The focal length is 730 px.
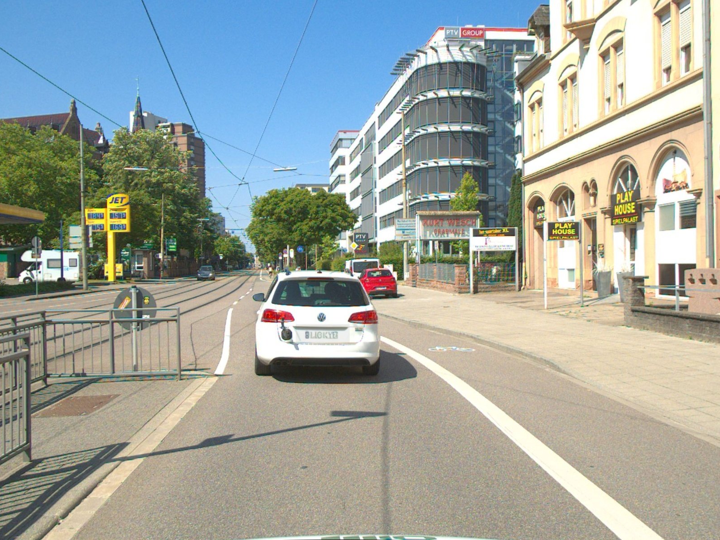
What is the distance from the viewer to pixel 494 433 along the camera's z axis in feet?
22.1

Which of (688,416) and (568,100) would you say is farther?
(568,100)

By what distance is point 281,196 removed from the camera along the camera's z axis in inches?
3018

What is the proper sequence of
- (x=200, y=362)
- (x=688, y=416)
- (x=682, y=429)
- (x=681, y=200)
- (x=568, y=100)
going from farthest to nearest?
(x=568, y=100), (x=681, y=200), (x=200, y=362), (x=688, y=416), (x=682, y=429)

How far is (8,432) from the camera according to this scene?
523 cm

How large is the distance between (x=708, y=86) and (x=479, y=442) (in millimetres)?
15133

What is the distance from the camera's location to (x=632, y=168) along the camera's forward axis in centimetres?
2240

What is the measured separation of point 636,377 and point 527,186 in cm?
2427

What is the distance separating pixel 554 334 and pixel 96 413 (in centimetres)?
1000

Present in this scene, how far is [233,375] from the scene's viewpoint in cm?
1006

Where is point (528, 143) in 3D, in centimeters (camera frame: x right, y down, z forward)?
(770, -551, 3339)

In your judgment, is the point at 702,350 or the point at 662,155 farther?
the point at 662,155

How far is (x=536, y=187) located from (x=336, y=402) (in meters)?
25.4

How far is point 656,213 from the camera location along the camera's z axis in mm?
21463

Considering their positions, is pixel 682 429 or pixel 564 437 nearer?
pixel 564 437

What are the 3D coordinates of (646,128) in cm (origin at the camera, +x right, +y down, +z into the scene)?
(823, -390, 2112)

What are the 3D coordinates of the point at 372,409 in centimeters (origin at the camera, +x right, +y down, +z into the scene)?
(13, 143, 781)

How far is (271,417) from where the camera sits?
24.1 feet

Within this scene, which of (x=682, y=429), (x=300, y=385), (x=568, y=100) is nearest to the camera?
(x=682, y=429)

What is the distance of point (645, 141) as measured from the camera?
2151cm

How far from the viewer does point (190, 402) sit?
8.06 meters

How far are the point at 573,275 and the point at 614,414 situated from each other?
67.9ft

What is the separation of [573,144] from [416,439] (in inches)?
900
